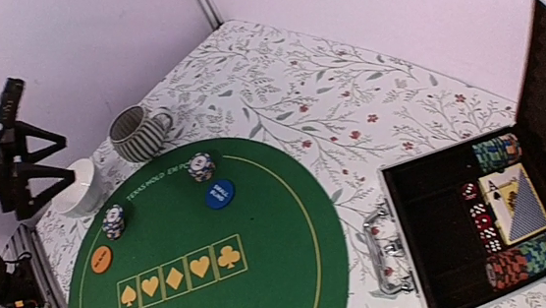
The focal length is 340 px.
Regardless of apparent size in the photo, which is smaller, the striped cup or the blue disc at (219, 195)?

blue disc

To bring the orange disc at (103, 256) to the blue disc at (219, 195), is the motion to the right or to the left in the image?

right

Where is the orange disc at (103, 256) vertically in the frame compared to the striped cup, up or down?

down

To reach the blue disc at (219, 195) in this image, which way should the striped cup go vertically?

down

